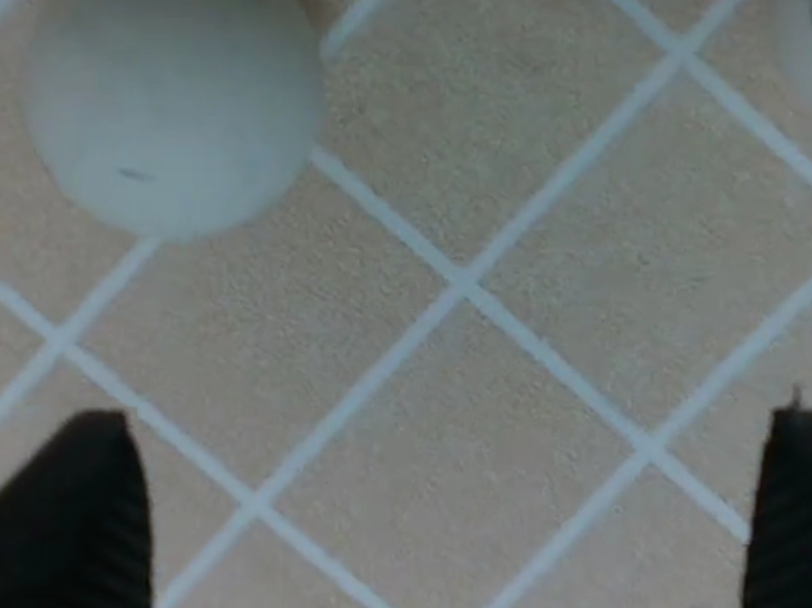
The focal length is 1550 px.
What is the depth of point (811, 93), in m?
0.20
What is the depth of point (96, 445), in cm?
10.6
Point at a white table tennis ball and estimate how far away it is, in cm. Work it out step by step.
Position in the image: (172, 90)
Endpoints: (38, 34), (311, 145)
Apparent span = sqrt((311 - 38)^2 + (145 - 34)^2) = 295 px
True span: about 3.7 cm
Distance = focal length * true span / apparent span = 1550 * 3.7 / 295 = 19.4 cm
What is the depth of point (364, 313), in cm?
23.0
